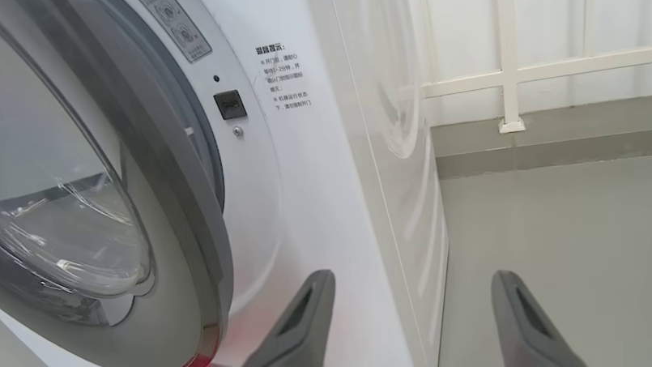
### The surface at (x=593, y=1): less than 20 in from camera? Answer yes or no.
No

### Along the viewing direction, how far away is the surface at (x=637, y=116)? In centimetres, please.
96.1 cm

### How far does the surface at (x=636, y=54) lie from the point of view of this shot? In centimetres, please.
91.7 cm

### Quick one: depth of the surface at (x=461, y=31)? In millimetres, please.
1081 mm

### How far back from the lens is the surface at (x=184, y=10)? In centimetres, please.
33.6 cm

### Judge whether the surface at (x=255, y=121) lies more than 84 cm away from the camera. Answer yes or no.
No

